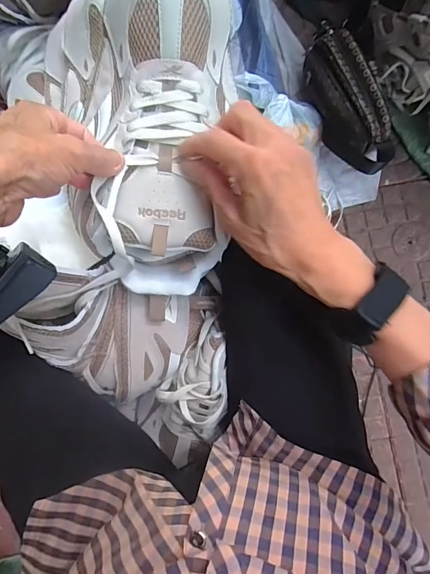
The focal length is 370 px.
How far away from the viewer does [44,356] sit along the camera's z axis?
0.36 metres

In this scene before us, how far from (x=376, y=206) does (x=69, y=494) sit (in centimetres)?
71.3

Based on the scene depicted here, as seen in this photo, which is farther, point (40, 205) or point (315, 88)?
point (315, 88)

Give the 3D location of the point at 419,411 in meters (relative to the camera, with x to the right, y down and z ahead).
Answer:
(0.135, 0.082, 0.245)

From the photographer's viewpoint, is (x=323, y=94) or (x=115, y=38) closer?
(x=115, y=38)

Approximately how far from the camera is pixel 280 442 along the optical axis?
0.33m

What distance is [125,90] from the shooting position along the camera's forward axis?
11.57 inches

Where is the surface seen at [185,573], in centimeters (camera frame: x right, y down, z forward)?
(-2.0, 18.9, 24.5)

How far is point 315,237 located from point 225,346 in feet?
0.56

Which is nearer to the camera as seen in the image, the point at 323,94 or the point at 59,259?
the point at 59,259

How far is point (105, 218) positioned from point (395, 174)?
2.232 feet

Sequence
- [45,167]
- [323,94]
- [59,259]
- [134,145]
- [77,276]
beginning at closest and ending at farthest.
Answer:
[45,167] < [134,145] < [77,276] < [59,259] < [323,94]

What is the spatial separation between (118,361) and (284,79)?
685mm

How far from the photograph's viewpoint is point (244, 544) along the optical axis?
27.4 cm

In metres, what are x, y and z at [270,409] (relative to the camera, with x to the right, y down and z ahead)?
(0.050, 0.112, 0.339)

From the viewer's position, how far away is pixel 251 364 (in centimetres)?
35.3

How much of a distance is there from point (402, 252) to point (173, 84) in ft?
2.04

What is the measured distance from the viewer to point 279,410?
33.6 centimetres

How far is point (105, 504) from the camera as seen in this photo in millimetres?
356

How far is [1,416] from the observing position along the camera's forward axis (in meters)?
0.38

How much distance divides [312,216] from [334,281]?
4.5 cm

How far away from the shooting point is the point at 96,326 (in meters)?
0.37

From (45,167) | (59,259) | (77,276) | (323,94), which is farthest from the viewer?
(323,94)
